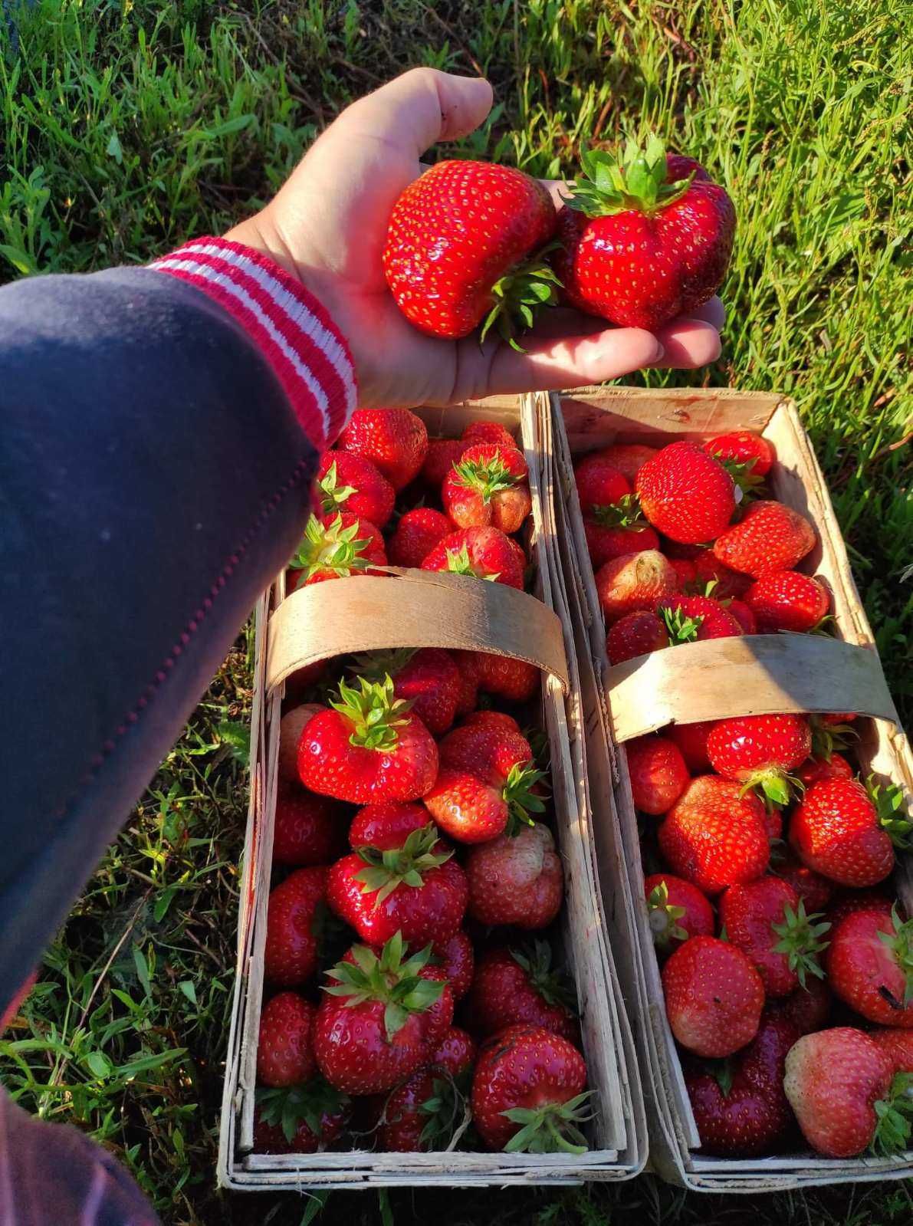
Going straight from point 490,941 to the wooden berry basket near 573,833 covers 70 millimeters.
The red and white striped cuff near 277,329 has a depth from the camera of 446 millimeters.
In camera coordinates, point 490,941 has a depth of 597 millimeters.
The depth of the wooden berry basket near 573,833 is 574 millimeters.
